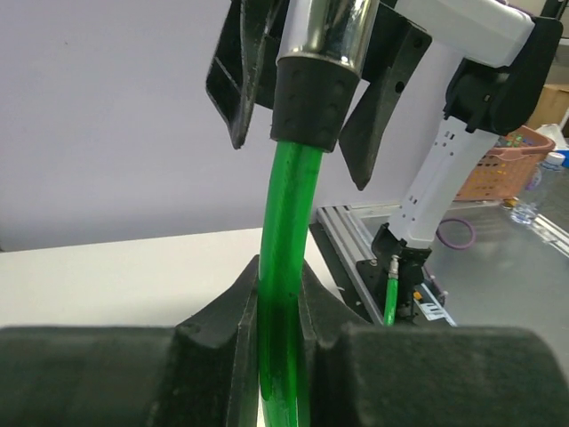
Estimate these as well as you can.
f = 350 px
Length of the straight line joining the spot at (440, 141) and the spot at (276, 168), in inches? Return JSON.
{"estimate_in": 18.0}
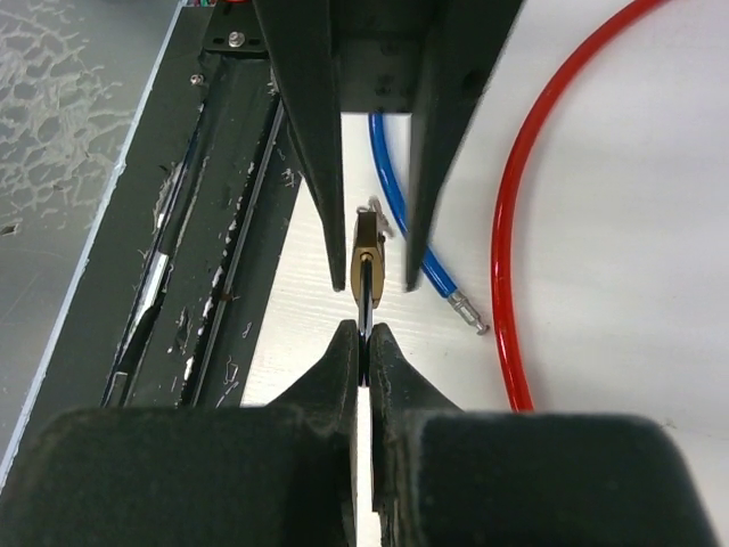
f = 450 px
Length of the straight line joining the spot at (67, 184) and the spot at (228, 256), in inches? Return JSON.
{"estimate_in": 6.9}
